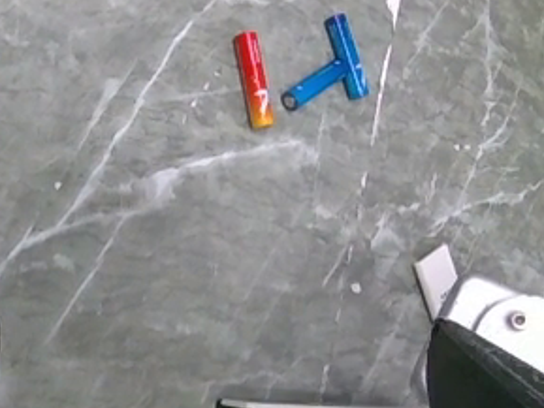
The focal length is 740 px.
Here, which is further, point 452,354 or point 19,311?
point 19,311

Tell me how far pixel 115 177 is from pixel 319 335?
128 millimetres

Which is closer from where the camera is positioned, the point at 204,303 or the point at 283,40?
the point at 204,303

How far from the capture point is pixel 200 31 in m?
0.33

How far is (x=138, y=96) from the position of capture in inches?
12.00

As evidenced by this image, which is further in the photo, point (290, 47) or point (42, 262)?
point (290, 47)

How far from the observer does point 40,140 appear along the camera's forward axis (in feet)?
0.90

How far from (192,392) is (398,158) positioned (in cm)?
17.7

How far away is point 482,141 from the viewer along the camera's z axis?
46.0cm

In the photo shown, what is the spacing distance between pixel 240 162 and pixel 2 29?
0.12m

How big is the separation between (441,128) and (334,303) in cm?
13.5

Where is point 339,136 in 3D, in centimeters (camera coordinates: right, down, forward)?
(3.4, -3.4, 37.9)

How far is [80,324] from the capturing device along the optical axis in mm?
276

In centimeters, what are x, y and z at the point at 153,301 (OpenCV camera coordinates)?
(-4.9, 4.0, 29.8)

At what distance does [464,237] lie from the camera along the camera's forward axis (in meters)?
0.44

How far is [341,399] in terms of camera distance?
0.36 metres

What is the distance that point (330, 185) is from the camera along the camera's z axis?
1.217ft

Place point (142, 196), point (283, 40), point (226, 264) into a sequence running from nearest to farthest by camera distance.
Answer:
point (142, 196) < point (226, 264) < point (283, 40)

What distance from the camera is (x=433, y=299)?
15.94 inches

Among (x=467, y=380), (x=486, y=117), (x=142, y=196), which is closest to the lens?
(x=467, y=380)

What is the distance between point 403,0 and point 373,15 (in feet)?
0.10

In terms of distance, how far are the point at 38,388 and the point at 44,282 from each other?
3.9 cm

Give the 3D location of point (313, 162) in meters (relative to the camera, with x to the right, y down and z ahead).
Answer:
(0.020, -0.020, 0.365)
